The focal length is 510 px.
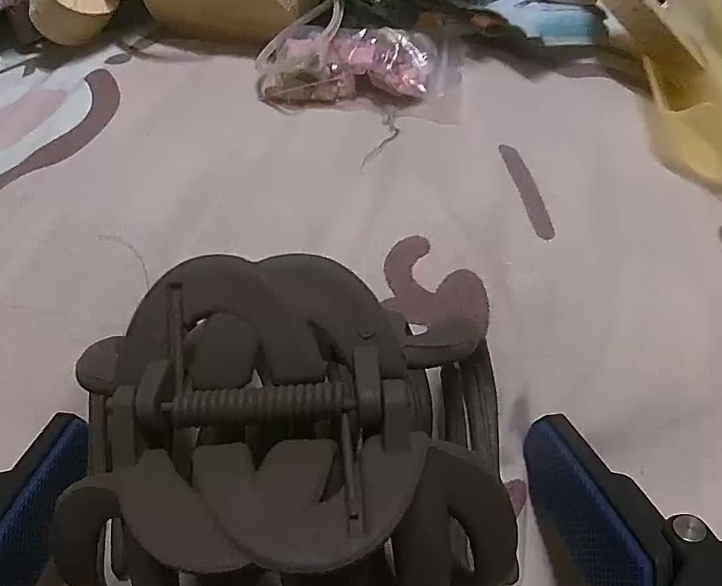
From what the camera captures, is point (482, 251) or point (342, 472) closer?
point (342, 472)

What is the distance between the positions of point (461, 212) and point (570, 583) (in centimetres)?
9.9

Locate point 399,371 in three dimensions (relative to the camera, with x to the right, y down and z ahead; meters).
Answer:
(0.006, 0.012, 0.077)

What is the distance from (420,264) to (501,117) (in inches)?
2.94

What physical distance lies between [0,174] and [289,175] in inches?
4.40

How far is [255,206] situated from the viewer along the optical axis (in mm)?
140

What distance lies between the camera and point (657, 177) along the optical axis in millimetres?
154

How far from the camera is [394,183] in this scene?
0.482ft

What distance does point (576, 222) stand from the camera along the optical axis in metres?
0.140

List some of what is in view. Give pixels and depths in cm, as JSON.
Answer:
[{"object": "yellow translucent plastic holder", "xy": [714, 85], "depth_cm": 16.6}]

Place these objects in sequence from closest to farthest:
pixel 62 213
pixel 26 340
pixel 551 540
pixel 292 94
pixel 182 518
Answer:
pixel 182 518 → pixel 551 540 → pixel 26 340 → pixel 62 213 → pixel 292 94

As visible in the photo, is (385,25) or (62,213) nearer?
(62,213)

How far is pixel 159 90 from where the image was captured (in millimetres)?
178

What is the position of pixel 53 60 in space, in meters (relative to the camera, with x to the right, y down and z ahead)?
(-0.152, -0.117, 0.203)

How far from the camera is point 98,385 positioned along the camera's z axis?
8.8cm

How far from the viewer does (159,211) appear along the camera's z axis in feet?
0.458

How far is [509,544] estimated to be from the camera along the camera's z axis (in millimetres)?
76

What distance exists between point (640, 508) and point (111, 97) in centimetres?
21.4
